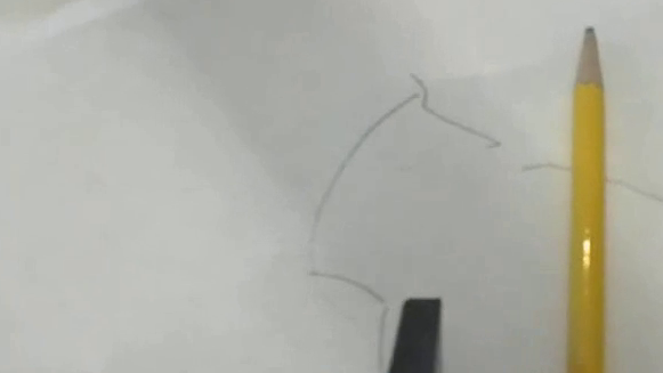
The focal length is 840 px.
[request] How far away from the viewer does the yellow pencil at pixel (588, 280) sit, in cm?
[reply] Roughly 17.5 cm.
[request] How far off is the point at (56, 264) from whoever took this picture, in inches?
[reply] Roughly 7.2 in.
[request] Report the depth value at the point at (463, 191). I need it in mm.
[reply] Roughly 187 mm.
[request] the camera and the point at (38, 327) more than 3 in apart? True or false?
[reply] True.
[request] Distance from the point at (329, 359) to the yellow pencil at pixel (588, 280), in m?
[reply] Roughly 0.058 m.
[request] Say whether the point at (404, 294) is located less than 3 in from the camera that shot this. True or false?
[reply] False.
